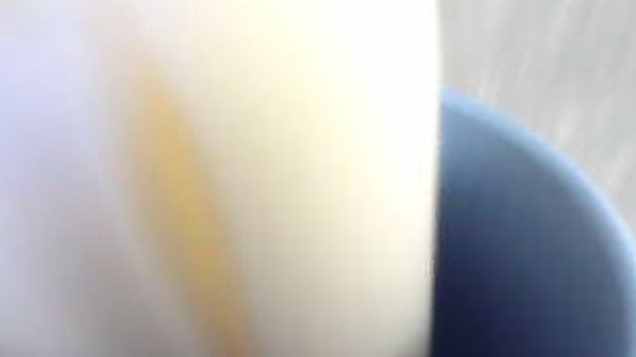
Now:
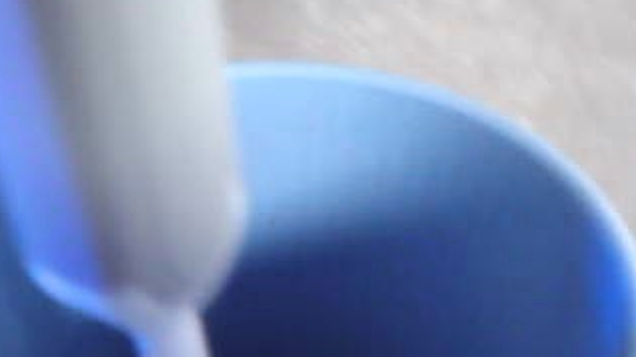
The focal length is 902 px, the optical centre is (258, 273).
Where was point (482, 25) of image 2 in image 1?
out of view
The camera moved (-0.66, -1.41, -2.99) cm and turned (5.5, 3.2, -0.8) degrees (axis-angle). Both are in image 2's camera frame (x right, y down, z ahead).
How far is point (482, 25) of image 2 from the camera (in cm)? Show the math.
Same point in image 1: out of view, so can't triangulate
Depth: about 33.5 cm
